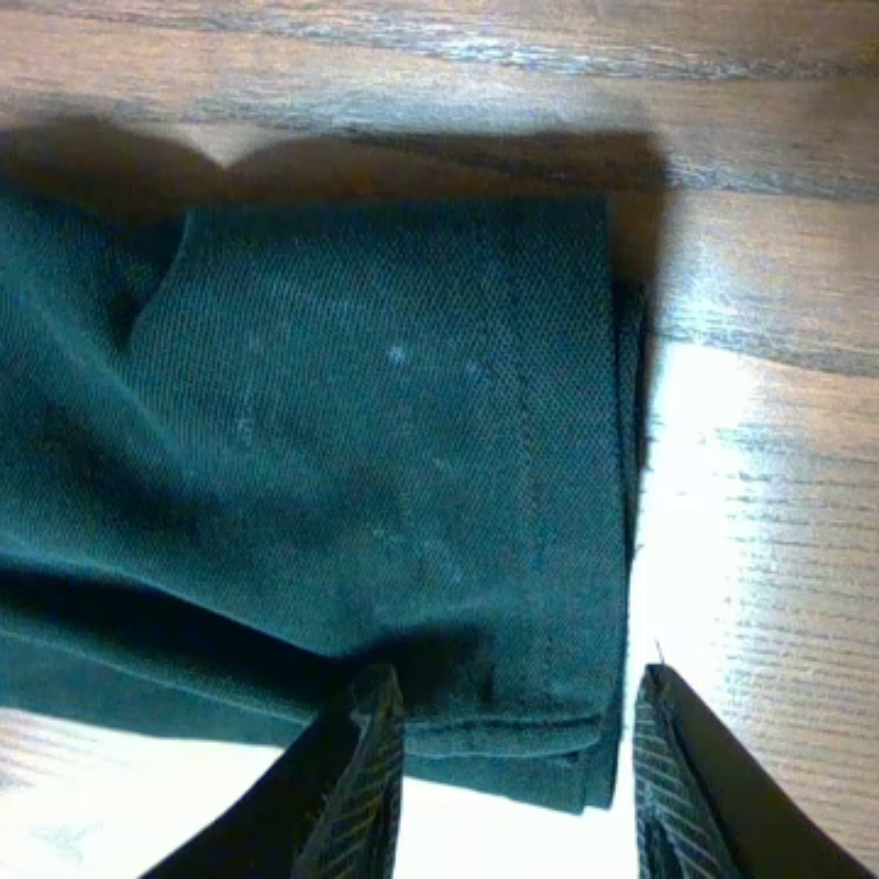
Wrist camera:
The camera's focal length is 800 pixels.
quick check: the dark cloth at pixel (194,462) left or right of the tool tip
left
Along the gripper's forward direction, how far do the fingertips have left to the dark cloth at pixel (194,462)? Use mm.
61 millimetres
